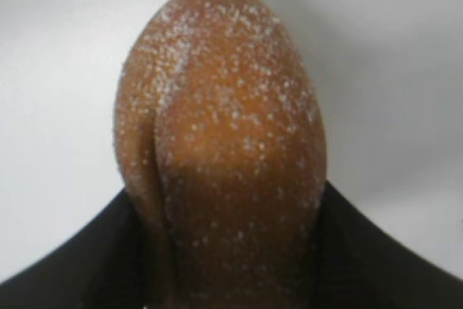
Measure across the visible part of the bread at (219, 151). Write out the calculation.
Actual size ~ 5.0 cm
Endpoints: (115, 151), (326, 151)
Apparent size = 326 - 115 = 211 px
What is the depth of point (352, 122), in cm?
16.5
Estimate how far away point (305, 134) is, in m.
0.086
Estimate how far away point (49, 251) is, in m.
0.195
